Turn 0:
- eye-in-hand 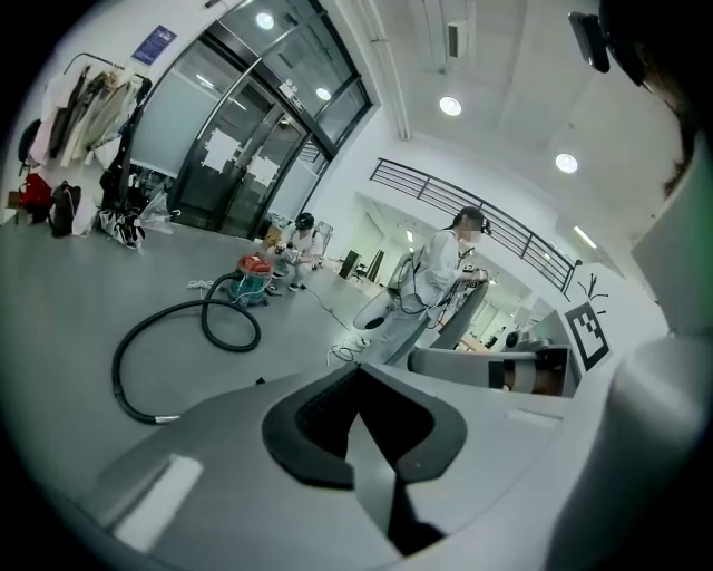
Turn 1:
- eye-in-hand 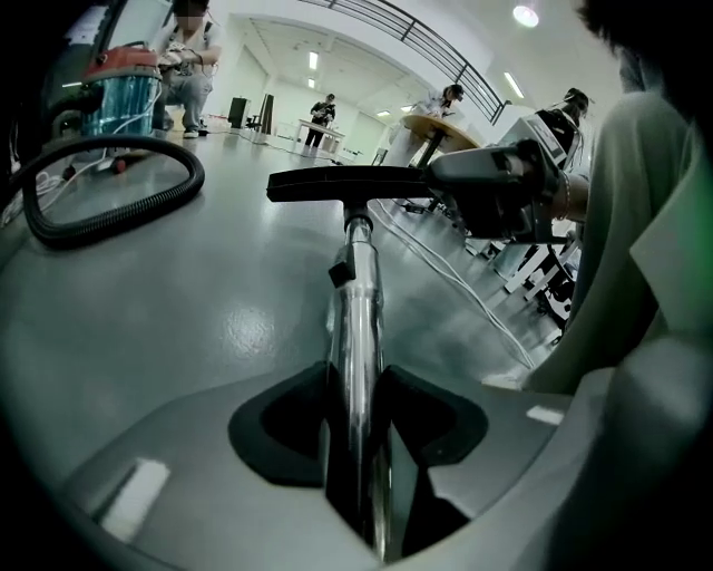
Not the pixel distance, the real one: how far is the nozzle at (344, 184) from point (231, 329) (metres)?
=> Somewhere around 0.19 m.
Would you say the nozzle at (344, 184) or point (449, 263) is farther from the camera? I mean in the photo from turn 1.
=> Point (449, 263).
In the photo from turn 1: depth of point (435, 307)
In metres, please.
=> Approximately 0.32 m.
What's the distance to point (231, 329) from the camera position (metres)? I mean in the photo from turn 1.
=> 0.14 m.
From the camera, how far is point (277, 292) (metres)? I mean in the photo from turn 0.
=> 1.90 m or so.
